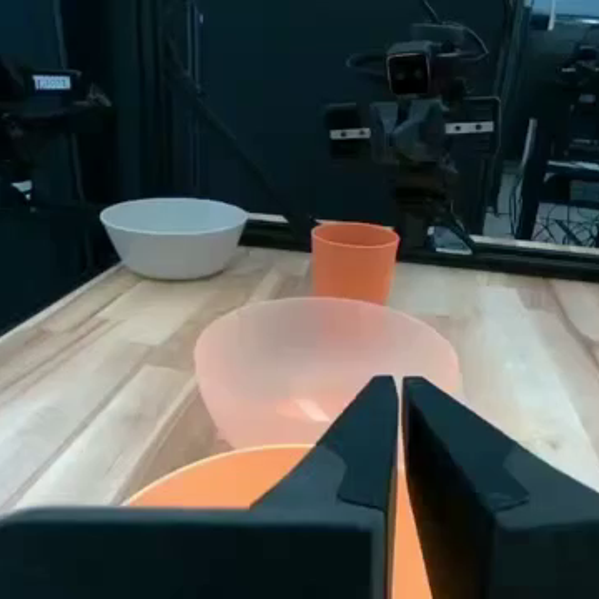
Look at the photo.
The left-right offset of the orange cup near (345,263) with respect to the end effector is 12 mm left.
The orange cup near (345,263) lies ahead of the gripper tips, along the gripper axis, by 378 mm.
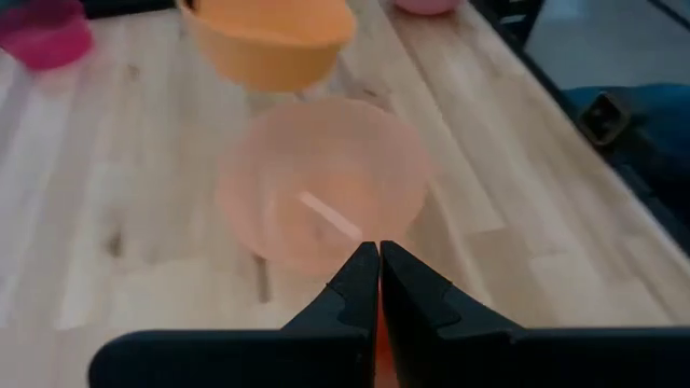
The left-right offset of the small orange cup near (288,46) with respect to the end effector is 59 mm left.
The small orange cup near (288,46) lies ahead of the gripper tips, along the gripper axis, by 206 mm.
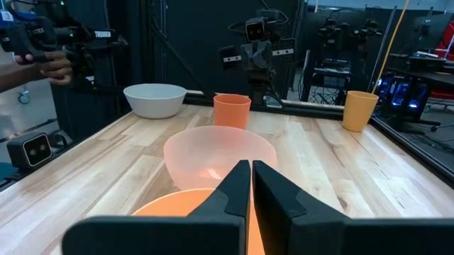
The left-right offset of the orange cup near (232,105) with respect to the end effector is 3 mm left.
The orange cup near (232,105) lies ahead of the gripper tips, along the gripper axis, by 368 mm.
